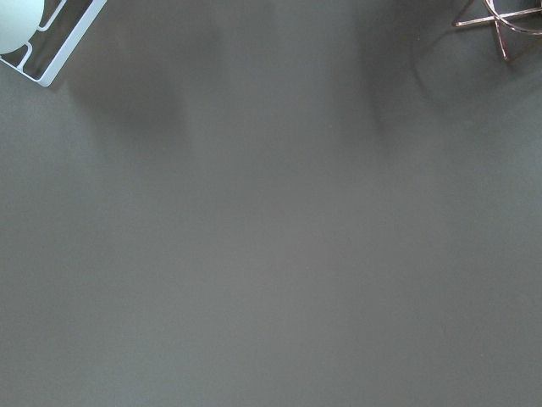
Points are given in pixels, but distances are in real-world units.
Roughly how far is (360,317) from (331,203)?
0.347 feet

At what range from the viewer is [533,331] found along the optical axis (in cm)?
35.2

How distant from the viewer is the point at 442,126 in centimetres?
36.5

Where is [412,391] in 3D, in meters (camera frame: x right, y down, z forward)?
(0.125, 0.165, 0.351)

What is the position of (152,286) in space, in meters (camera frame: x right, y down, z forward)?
(-0.110, 0.074, 0.362)

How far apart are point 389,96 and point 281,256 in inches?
7.10

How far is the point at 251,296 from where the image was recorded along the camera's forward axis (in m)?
0.36

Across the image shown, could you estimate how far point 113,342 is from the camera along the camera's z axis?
1.180 ft

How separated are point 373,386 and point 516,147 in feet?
0.83

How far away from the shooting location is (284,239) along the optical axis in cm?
36.2

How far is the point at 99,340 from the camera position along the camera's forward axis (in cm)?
36.0

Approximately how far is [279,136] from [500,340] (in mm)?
271

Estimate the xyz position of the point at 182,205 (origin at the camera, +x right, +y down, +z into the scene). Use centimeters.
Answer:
(-8.3, 0.0, 36.6)

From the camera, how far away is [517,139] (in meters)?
0.36

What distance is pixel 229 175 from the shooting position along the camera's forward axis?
36.7 cm

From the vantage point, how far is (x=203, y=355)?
0.36 m

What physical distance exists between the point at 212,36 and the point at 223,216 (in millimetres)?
173

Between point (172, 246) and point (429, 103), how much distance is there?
10.77 inches
